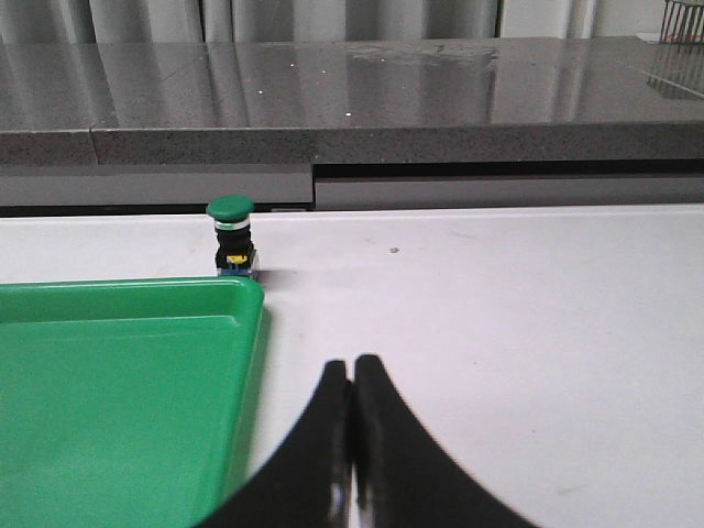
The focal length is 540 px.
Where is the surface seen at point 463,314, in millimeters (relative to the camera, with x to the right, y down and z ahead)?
(92, 50, 432)

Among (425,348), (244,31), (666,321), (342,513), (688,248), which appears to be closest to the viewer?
(342,513)

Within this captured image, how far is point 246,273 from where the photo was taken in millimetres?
452

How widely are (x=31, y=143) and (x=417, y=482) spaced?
60.0 centimetres

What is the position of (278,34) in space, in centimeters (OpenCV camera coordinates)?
(-13.7, -42.7, 107.5)

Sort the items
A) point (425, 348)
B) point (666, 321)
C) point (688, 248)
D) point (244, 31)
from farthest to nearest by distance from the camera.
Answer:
point (244, 31) → point (688, 248) → point (666, 321) → point (425, 348)

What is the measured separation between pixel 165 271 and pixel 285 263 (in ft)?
0.356

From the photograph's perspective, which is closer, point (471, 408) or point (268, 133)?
point (471, 408)

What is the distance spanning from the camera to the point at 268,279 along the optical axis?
1.572 ft

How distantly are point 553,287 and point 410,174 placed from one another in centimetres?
21.4

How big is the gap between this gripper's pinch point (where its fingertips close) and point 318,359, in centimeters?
27.4

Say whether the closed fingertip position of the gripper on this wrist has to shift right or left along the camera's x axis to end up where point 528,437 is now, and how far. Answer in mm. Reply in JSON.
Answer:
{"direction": "right", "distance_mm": 104}

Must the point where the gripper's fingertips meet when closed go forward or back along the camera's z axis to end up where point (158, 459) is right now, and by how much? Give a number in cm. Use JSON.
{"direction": "forward", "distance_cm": 19.3}

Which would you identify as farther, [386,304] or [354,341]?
[386,304]

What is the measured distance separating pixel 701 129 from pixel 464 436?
0.439 m

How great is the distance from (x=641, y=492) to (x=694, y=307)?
0.679 feet

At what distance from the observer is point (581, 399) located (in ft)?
1.144

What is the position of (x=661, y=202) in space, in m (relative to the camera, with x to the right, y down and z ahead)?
(0.351, -0.054, 0.612)

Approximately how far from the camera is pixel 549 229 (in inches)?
21.86

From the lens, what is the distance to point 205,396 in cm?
35.3

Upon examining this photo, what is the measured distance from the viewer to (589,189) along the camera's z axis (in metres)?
0.604

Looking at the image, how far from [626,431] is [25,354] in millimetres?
403

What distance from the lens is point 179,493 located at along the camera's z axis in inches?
11.42

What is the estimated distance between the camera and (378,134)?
554 millimetres

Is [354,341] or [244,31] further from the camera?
[244,31]

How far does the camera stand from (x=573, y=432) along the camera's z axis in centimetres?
32.5

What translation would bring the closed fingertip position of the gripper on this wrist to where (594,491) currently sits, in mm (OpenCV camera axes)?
(128, 95, 174)
